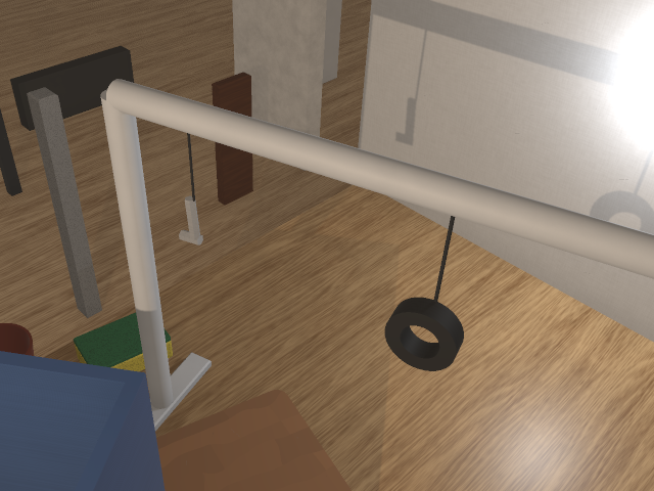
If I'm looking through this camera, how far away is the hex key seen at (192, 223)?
Roughly 0.600 m.
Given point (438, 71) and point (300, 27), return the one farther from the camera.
Point (300, 27).
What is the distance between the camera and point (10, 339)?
Roughly 0.793 m.
